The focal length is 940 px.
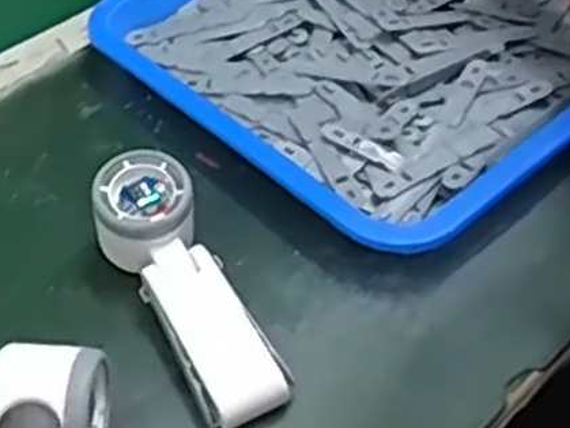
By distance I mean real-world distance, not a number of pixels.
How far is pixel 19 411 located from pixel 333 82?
0.385 metres

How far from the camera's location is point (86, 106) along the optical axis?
0.673m

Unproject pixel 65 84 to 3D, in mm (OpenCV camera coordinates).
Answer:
(-164, -97, 686)

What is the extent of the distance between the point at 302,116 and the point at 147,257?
0.155 metres

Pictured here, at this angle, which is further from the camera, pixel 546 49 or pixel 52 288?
pixel 546 49

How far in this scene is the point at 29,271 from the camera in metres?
0.568

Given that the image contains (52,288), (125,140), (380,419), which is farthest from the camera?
(125,140)

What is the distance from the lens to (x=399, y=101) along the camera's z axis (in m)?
0.638

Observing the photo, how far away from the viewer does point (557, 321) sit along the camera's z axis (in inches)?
21.81

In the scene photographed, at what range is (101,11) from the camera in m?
0.708

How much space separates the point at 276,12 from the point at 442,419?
0.340 meters

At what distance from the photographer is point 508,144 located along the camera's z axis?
0.616 m

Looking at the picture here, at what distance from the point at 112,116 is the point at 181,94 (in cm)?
6.4

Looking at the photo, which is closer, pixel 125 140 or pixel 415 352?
pixel 415 352

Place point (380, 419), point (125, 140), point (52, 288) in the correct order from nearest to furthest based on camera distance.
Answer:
point (380, 419) < point (52, 288) < point (125, 140)

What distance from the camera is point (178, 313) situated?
0.518 meters

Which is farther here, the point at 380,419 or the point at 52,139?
the point at 52,139

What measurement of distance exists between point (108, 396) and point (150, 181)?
12.7 cm

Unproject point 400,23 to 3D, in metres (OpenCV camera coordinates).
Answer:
(0.085, -0.141, 0.696)

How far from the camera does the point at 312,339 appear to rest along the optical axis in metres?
0.543

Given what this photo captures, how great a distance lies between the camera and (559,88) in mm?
655

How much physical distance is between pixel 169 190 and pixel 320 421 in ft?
0.506

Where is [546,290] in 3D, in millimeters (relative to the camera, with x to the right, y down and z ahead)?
(148, 42, 565)
